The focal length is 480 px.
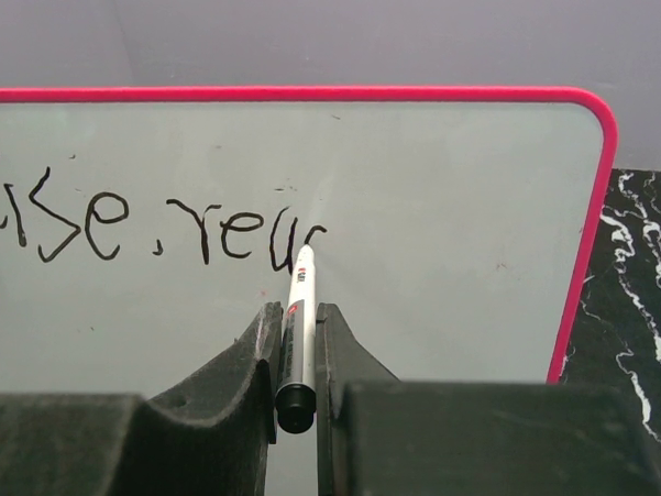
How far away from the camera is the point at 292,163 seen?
22.2cm

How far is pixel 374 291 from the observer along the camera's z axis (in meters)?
0.247

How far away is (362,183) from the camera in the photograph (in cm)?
22.4

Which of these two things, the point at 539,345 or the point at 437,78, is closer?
the point at 539,345

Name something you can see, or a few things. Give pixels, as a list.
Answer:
- white marker [301,320]

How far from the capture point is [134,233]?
243mm

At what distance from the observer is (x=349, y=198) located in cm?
22.7

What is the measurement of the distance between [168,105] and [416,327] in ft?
0.539

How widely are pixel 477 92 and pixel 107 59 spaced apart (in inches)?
24.41

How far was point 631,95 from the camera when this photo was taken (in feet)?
1.958

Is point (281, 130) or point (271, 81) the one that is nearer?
point (281, 130)

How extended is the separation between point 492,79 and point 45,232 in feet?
1.785

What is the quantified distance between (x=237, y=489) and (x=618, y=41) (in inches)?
26.27

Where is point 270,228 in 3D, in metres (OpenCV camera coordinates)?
(-0.030, -0.010, 0.237)

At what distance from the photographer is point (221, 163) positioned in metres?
0.225

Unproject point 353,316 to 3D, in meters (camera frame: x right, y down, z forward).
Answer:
(0.012, 0.036, 0.254)

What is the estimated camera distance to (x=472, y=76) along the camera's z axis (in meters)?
0.606
